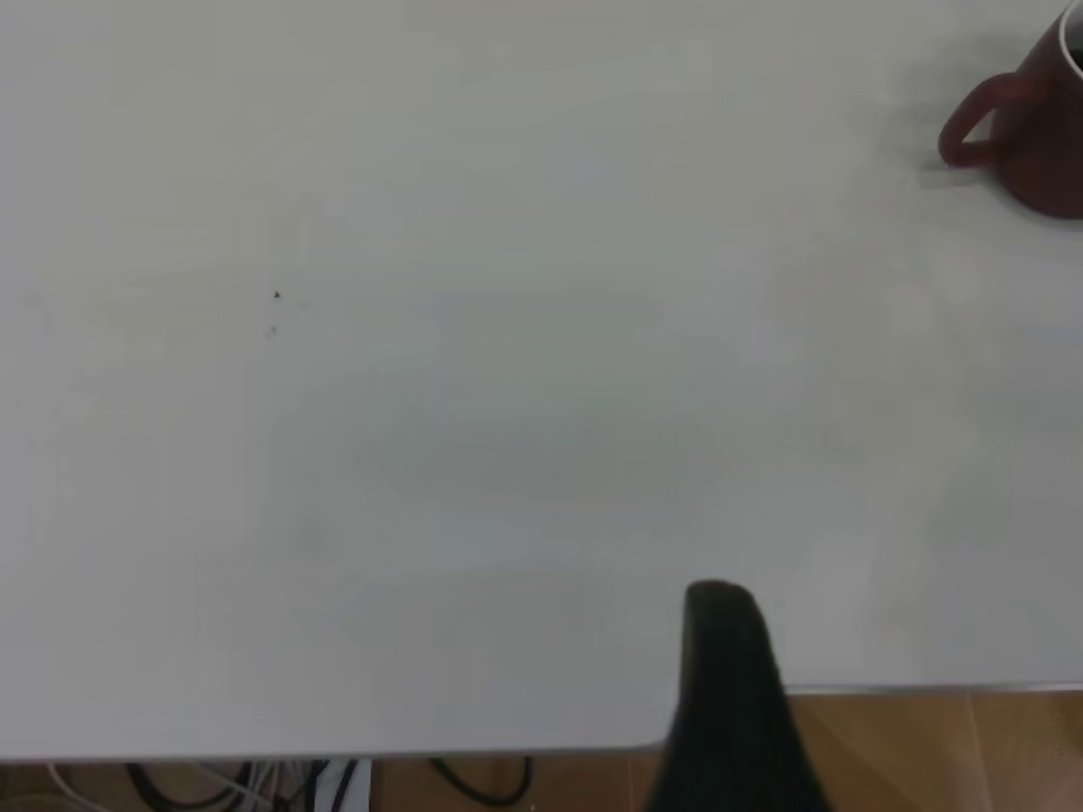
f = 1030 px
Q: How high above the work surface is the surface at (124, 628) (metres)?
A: Its height is 0.000 m.
